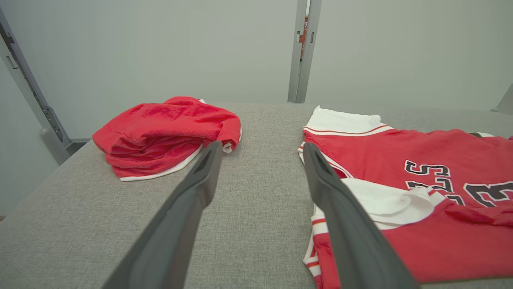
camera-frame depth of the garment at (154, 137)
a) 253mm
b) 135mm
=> a
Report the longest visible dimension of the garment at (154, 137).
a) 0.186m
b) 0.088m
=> a
